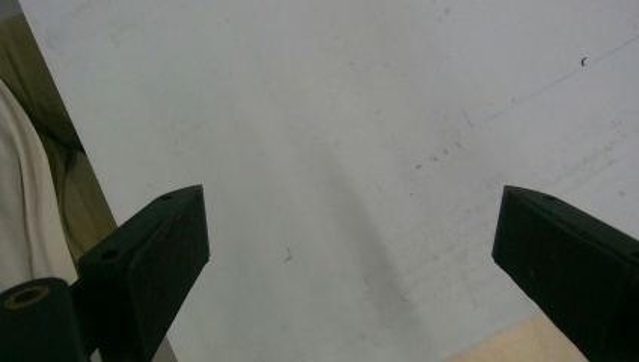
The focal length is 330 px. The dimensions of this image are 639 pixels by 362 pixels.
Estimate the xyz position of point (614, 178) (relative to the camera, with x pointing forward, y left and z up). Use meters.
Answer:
(0.209, -0.190, 0.001)

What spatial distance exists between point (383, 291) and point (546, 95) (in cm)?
16.9

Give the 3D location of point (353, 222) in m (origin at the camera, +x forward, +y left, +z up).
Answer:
(0.221, -0.023, -0.028)

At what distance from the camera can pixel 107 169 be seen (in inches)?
9.39

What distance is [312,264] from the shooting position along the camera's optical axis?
0.725 ft

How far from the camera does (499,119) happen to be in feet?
0.72

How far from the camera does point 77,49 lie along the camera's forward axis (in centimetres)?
24.8

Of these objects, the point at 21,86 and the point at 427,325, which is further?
the point at 21,86

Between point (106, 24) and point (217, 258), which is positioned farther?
point (106, 24)

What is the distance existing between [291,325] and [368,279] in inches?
2.36

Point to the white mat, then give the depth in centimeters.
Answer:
(339, 113), 22.7 centimeters

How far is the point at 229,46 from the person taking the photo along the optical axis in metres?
0.24

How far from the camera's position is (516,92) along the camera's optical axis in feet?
0.72

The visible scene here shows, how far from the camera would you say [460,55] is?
0.22m

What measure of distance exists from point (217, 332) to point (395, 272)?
0.13 m

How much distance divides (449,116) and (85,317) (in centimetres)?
21.9

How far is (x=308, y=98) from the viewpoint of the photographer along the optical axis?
0.23 meters

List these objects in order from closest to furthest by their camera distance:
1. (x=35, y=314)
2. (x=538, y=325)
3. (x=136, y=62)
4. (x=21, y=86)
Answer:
(x=35, y=314)
(x=538, y=325)
(x=136, y=62)
(x=21, y=86)
